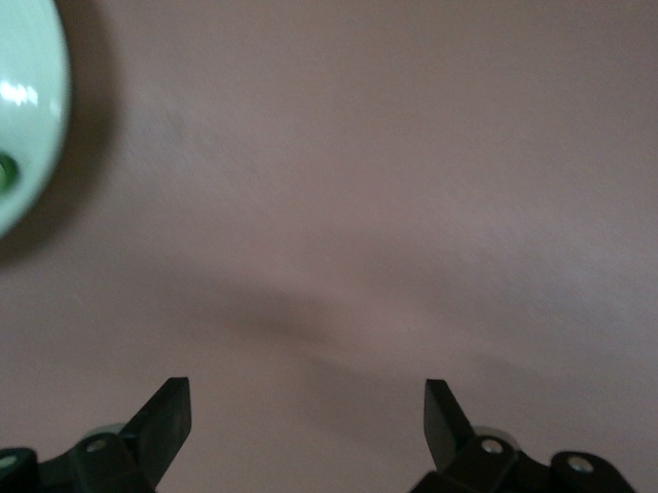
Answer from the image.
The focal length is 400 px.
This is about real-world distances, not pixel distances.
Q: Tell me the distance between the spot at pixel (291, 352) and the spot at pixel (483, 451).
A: 13.1 centimetres
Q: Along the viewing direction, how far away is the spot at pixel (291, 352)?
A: 21.8 centimetres
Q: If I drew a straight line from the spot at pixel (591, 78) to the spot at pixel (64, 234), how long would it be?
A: 28.6 centimetres
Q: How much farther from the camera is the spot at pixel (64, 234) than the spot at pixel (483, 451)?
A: 10.9 centimetres
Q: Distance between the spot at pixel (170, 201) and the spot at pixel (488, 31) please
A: 18.4 centimetres
